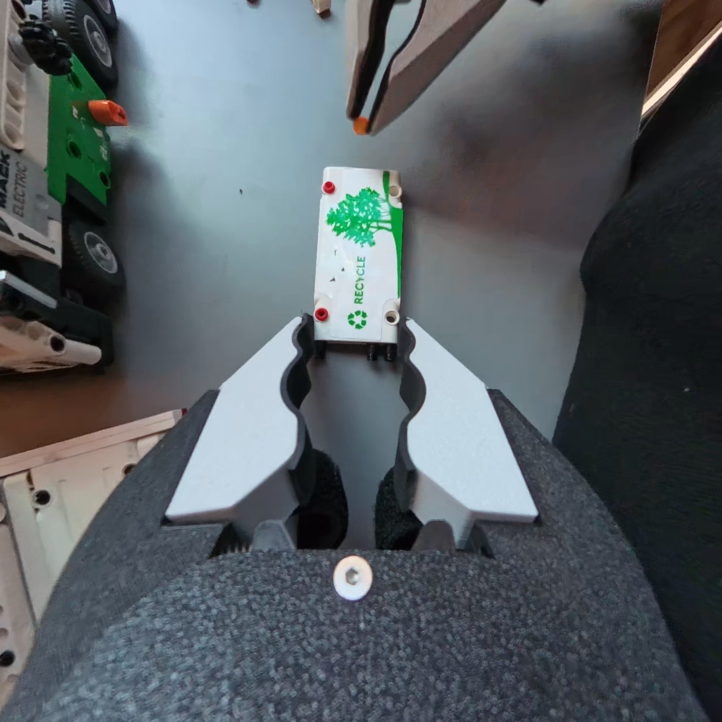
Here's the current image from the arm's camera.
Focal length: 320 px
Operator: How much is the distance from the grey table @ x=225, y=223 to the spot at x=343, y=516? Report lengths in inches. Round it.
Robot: 6 in.
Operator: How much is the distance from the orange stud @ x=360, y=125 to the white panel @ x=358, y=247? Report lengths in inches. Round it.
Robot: 2 in.
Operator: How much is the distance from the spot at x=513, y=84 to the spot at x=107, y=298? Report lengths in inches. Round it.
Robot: 10 in.
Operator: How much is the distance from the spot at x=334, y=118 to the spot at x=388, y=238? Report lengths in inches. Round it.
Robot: 3 in.
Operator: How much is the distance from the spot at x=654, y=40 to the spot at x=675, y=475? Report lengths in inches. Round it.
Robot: 10 in.
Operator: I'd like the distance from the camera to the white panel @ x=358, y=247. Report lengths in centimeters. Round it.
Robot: 15 cm.
